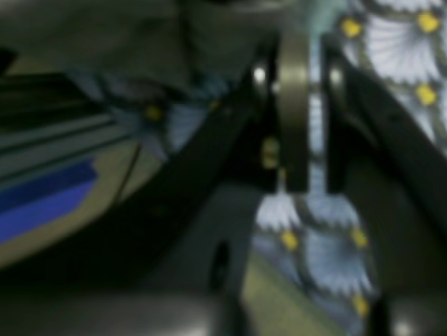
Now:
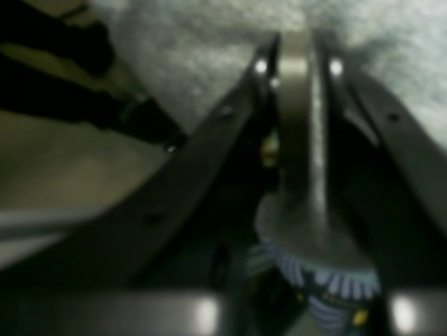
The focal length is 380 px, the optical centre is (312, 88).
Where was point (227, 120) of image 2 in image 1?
on the gripper
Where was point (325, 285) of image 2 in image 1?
[121, 96]
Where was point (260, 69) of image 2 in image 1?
on the gripper
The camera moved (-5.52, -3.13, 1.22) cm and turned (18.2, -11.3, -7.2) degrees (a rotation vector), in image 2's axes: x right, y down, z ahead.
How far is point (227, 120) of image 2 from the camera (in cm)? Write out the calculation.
Same point in image 1: it moves with the camera, so can't triangulate
Depth ≈ 8.6 cm
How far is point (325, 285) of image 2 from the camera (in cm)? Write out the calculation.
Same point in image 1: (121, 96)
Lens distortion: small
Without the rotation = (121, 96) rotated by (-18.2, 11.3, 7.2) degrees = (194, 197)
Shift in x = 194 - 325 = -131 px
Pixels from centre = 194 - 312 = -118 px
Depth = (focal length × move right - pixels from centre × move ahead) / shift = (380 × (-5.52) - (-118) × 1.22) / (-131) = (-2097.6 - (-143.96)) / (-131) = -1953.64 / (-131) = 14.9 cm
